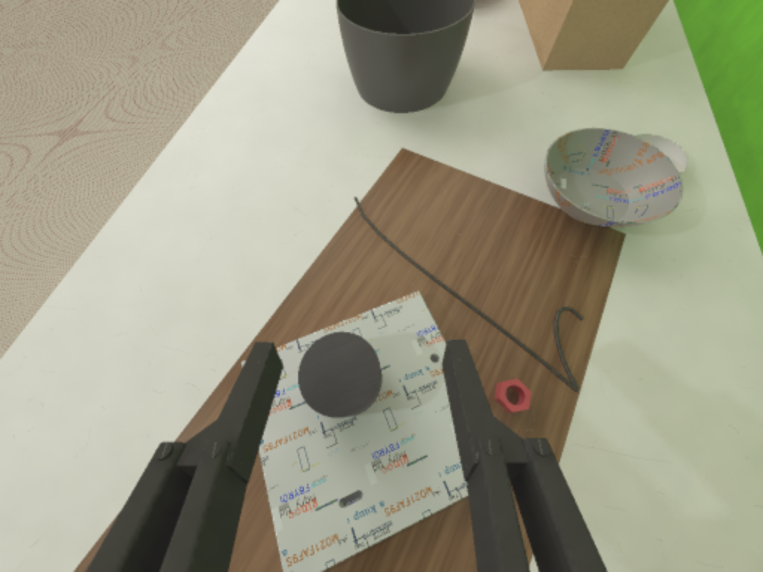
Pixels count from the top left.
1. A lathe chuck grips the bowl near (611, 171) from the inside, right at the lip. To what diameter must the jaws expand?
0.103 metres
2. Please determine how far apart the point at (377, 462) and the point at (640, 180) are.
0.319 metres
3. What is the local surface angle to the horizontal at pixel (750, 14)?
90°
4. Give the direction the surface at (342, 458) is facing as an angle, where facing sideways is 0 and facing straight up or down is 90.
90°
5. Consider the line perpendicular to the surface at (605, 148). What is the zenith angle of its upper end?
55°
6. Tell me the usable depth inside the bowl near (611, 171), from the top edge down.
0.027 metres
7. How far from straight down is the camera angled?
24°
